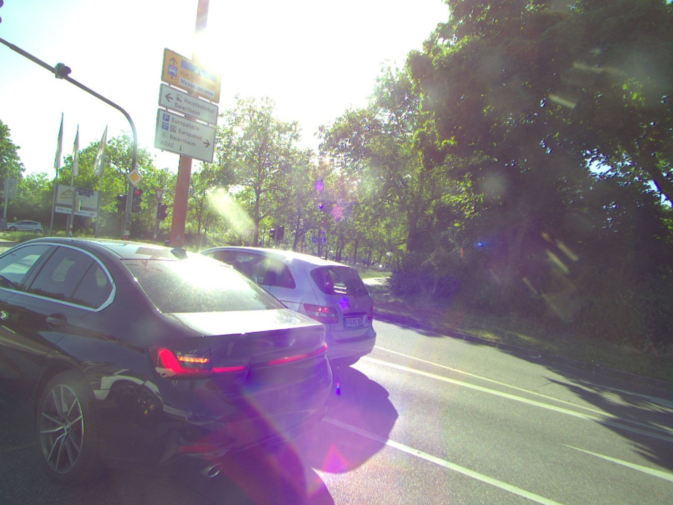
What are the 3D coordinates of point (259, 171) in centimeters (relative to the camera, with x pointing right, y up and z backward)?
(-614, 617, -3294)

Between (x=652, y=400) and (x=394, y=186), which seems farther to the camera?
(x=394, y=186)

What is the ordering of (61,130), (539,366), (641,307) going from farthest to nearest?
(61,130)
(641,307)
(539,366)

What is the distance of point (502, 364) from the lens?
334 inches

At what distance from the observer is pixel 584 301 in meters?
12.3

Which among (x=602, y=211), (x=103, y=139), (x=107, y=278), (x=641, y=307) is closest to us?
(x=107, y=278)

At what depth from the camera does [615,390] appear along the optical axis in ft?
24.5

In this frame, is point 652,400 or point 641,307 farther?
point 641,307

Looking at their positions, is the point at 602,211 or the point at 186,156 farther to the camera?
the point at 602,211

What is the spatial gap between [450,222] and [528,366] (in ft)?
25.8

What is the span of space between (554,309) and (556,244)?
610 cm

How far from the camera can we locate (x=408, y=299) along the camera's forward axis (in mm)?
16915

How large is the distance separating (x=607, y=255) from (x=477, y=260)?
412 centimetres

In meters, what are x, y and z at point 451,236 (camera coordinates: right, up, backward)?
(5.45, 0.74, -20.01)

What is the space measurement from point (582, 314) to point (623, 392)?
5.18 metres

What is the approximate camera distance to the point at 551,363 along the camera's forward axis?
952cm

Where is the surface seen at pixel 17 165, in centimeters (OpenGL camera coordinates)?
(-4352, 1144, -5555)

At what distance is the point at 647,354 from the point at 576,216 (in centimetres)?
620

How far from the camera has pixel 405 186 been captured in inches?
1292

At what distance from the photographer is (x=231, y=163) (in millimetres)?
34701

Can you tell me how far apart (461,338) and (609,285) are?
16.3 feet

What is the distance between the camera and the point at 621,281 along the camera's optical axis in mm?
12467

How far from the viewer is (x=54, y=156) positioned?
3256 centimetres
